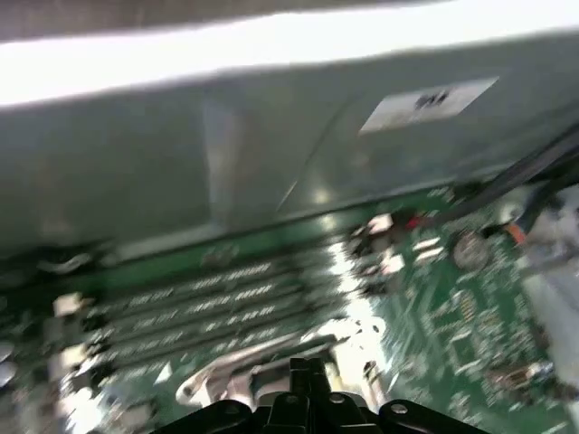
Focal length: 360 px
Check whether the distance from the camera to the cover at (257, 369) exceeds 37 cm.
Nope.
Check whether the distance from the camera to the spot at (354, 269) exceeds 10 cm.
Yep.
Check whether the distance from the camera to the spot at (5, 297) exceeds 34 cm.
Nope.
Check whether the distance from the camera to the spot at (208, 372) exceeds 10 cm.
Yep.
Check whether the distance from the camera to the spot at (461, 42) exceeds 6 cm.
Nope.
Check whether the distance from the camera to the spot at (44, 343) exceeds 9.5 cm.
Yep.
